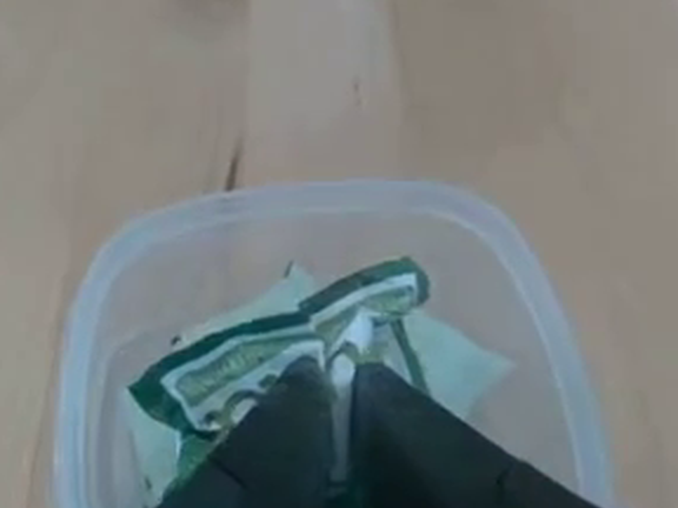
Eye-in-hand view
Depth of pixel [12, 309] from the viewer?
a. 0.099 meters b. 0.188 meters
b. 0.188 meters
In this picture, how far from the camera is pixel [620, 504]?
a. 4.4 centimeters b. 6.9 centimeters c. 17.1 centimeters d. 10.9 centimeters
c. 17.1 centimeters
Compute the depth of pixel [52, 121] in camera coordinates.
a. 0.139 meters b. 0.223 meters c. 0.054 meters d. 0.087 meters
b. 0.223 meters
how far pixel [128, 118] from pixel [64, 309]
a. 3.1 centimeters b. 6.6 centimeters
b. 6.6 centimeters
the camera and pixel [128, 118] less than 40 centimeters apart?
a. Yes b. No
a. Yes
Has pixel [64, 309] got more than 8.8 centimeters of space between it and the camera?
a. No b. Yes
b. Yes
